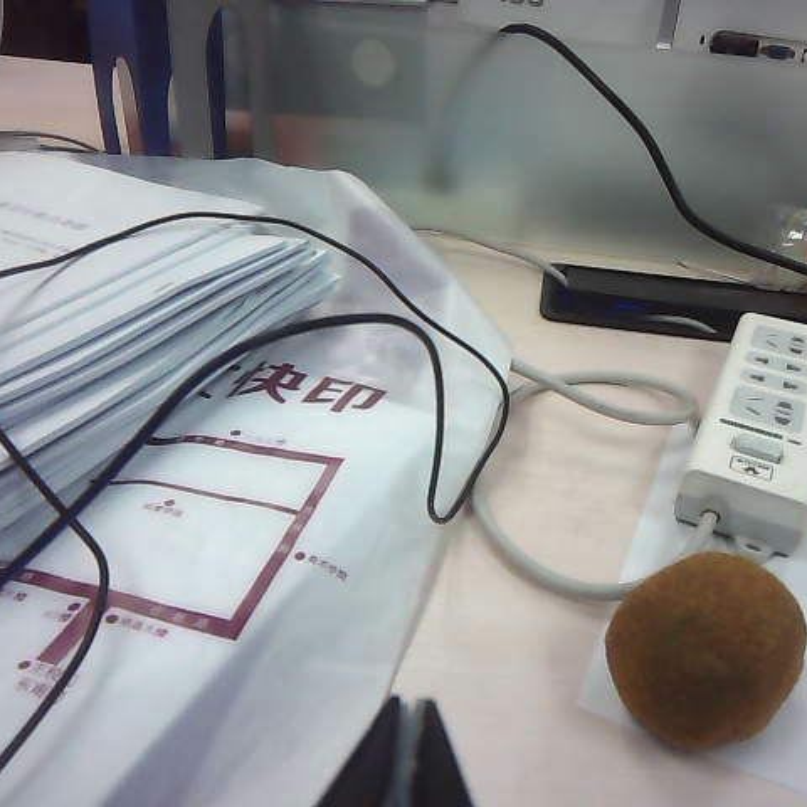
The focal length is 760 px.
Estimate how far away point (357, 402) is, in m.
0.369
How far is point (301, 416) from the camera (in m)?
0.354
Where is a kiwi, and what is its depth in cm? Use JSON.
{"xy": [708, 639], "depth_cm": 24.0}
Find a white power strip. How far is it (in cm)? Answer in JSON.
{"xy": [752, 466], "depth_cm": 34.3}
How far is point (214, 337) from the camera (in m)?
0.360
